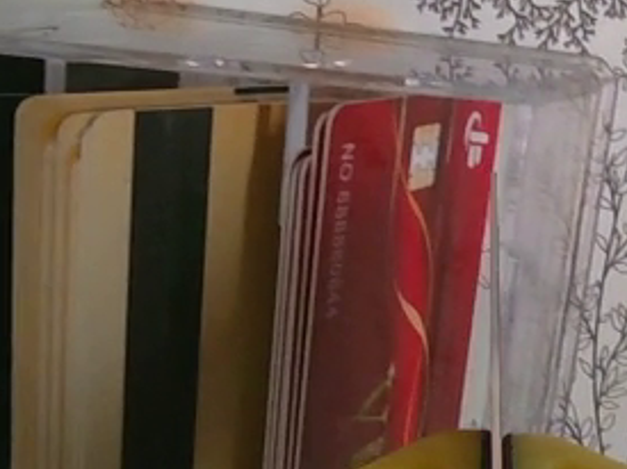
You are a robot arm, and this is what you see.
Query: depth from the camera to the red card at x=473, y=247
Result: 170 mm.
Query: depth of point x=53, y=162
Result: 127 mm.
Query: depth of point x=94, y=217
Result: 129 mm.
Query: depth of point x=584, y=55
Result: 164 mm.
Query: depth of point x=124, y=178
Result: 129 mm.
